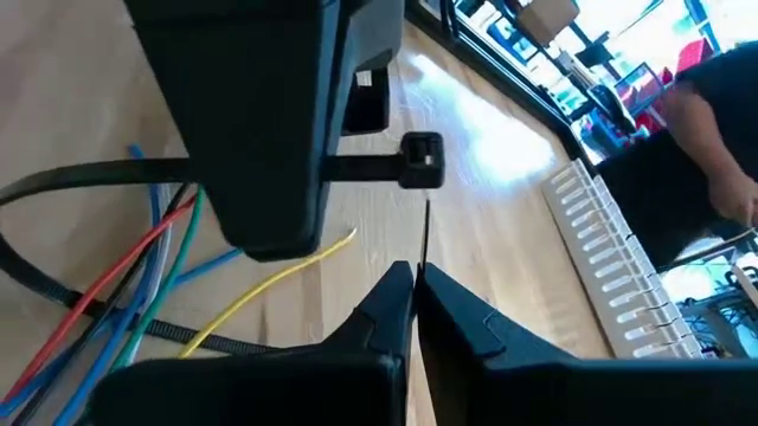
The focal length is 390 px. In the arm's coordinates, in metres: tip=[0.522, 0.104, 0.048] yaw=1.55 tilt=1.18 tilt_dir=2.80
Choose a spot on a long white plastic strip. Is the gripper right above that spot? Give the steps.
Long white plastic strip: at (646, 329)
Spot straight below the gripper: (309, 346)
Gap right in the picture ≈ 0.285 m
Gap up in the picture ≈ 0.074 m
Picture right, in the arm's axes = (cos(yaw), sin(yaw)) = (cos(1.55), sin(1.55)) = (0.021, 1.000)
Picture up, in the arm's axes = (-sin(yaw), cos(yaw)) = (-1.000, 0.021)
Move = gap right × picture right + gap up × picture up = 0.285 × (0.021, 1.000) + 0.074 × (-1.000, 0.021) = (-0.068, 0.287) m
New position = tip + move = (0.522, 0.104) + (-0.068, 0.287) = (0.454, 0.391) m
Distance to move = √((-0.068)² + 0.287²) = 0.295 m
Lined up (within 0.02 m)? 0.295 ≥ 0.02, so no
